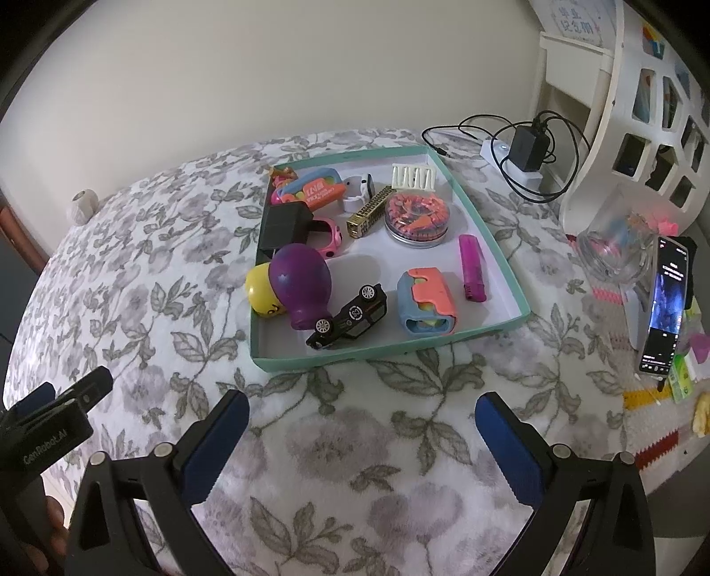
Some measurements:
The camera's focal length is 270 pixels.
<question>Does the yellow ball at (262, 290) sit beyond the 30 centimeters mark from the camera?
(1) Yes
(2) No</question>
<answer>(2) No</answer>
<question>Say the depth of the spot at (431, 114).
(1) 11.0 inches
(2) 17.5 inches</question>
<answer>(2) 17.5 inches</answer>
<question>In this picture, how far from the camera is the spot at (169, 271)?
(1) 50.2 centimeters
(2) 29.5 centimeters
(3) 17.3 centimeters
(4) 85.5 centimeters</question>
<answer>(2) 29.5 centimeters</answer>
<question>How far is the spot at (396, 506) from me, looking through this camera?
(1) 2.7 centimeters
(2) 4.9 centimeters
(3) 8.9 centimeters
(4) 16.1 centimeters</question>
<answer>(4) 16.1 centimeters</answer>
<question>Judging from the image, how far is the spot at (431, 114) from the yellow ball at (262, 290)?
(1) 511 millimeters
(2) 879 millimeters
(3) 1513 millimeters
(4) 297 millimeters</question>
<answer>(1) 511 millimeters</answer>
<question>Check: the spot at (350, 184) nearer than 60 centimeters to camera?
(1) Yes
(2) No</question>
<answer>(1) Yes</answer>
